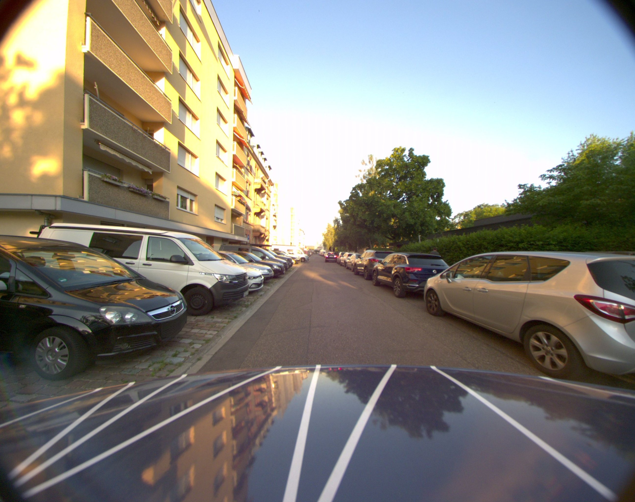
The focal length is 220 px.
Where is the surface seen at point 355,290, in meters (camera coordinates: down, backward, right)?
(1.56, -9.30, 1.52)

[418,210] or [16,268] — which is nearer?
[16,268]

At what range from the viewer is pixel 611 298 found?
2.38m

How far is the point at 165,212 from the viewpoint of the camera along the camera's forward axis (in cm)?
1214

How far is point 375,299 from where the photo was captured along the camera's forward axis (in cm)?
768

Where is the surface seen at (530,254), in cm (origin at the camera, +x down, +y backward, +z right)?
(4, -847, 802)

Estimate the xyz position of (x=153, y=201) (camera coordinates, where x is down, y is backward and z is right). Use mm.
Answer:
(-2635, -11242, -8331)

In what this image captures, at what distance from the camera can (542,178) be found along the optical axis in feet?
34.5

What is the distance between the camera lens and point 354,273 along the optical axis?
49.5 ft

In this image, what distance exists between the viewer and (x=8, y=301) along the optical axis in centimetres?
264

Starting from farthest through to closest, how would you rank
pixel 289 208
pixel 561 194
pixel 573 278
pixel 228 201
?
pixel 289 208, pixel 228 201, pixel 561 194, pixel 573 278

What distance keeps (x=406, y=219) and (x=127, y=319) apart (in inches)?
777

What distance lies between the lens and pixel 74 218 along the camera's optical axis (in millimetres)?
8024

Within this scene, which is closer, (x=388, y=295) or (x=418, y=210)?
(x=388, y=295)

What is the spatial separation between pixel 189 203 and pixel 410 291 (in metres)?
15.5

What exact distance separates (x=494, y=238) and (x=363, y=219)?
45.9 feet

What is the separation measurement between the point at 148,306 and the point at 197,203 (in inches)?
579

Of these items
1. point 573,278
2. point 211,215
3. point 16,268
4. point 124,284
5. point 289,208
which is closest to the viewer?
point 573,278

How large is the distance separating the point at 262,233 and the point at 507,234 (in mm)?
29177

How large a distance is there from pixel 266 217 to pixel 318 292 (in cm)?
2887

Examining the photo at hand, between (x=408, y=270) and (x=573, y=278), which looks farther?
(x=408, y=270)

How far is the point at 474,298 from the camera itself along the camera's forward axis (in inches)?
156

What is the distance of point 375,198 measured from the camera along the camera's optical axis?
22.7 m
